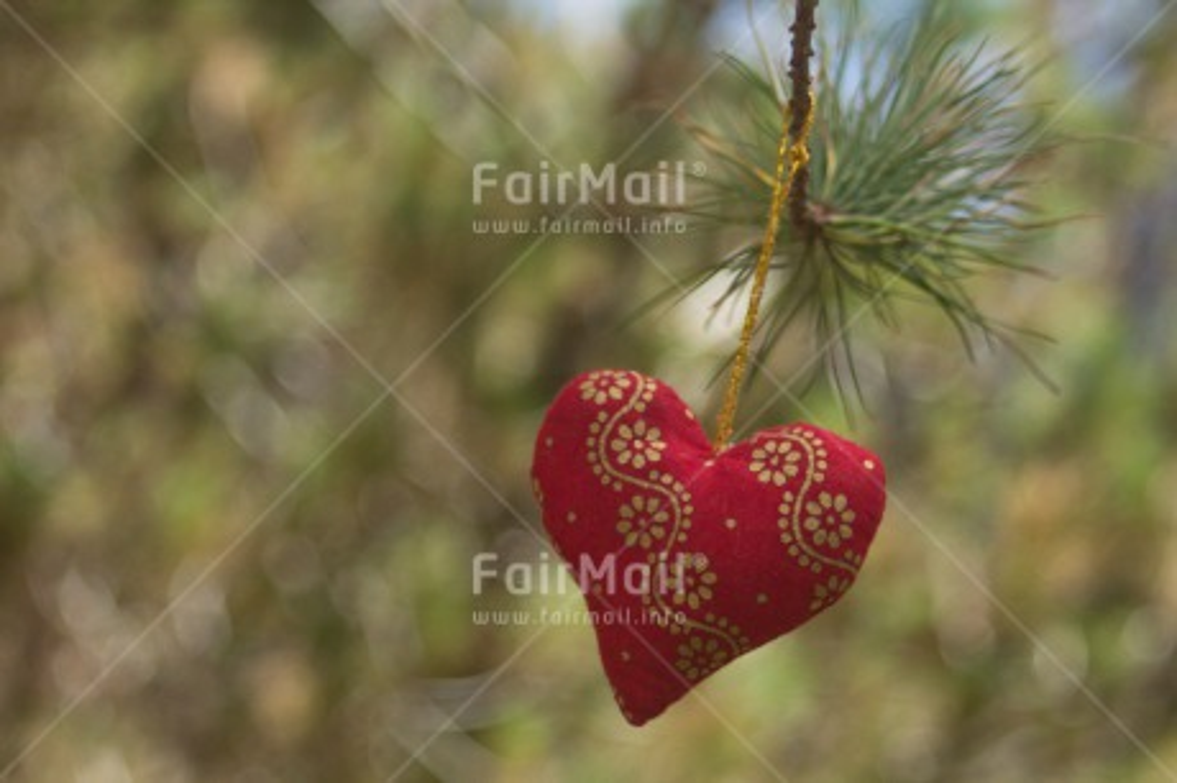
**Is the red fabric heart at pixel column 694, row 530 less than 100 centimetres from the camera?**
yes

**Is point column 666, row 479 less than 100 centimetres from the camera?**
yes

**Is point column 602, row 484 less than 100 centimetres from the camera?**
yes

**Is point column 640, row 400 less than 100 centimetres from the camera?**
yes

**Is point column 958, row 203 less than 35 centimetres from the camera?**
no

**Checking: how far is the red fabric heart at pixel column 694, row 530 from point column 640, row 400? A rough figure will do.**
0.03 metres

